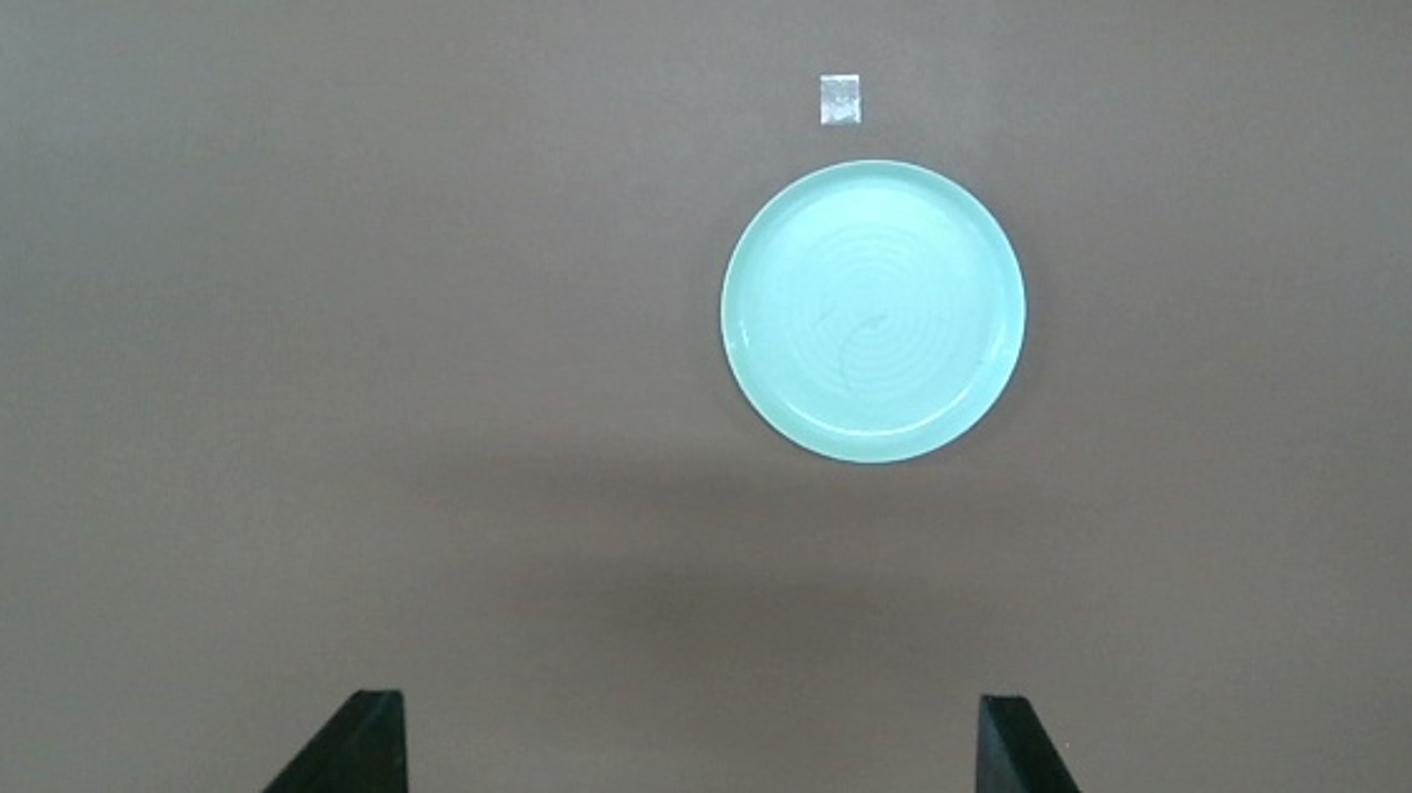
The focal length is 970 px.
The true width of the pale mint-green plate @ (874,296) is 18.6 centimeters.
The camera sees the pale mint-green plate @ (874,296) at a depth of 60.4 centimeters.
